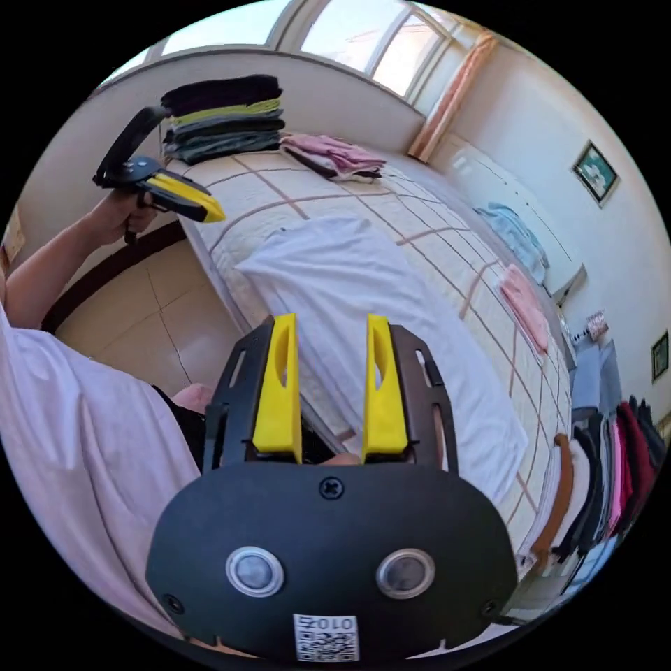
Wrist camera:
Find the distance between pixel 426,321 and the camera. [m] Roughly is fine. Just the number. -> 0.29
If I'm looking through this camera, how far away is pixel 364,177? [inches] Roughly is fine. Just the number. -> 19
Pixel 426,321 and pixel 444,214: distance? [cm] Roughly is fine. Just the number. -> 68
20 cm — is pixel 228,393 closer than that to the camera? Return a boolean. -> true
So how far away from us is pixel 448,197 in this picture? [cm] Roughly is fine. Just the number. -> 90
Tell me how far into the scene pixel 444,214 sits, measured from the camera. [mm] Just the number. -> 634
